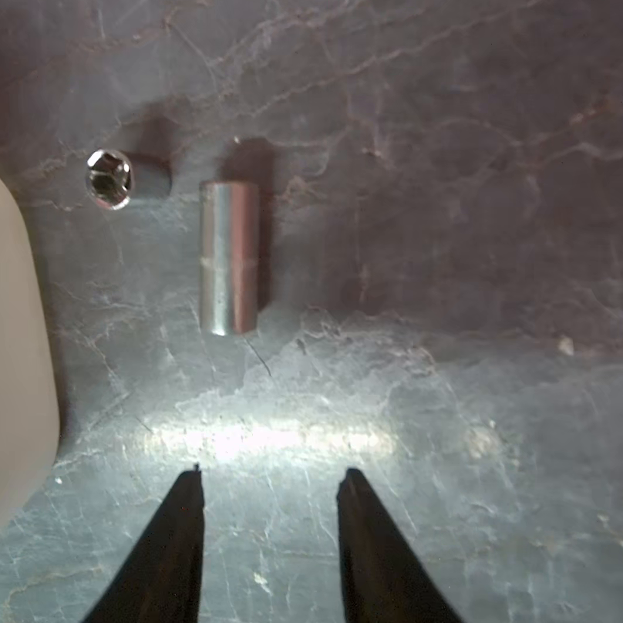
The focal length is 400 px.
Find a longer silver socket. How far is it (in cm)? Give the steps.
Pixel: (231, 199)
Opposite edges: (200, 258), (258, 258)
Span in the image = 258 - 200 = 58 px
Physical span ≈ 1.9 cm
Depth = focal length * physical span / span in the image = 400 * 1.9 / 58 = 13.1 cm
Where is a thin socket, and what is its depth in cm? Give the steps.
Pixel: (125, 182)
Opposite edges: (87, 179), (170, 181)
Span in the image = sqrt((170 - 87)^2 + (181 - 179)^2) = 83 px
Physical span ≈ 2.7 cm
Depth = focal length * physical span / span in the image = 400 * 2.7 / 83 = 13.0 cm
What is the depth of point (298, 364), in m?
0.144
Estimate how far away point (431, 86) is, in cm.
12.1
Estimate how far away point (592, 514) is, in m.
0.129
